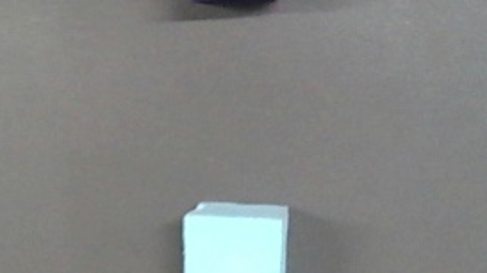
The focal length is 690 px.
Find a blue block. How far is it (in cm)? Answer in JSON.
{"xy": [234, 241], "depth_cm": 40.5}
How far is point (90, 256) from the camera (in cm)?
47.9
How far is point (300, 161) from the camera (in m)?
0.450
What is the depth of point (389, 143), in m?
0.440
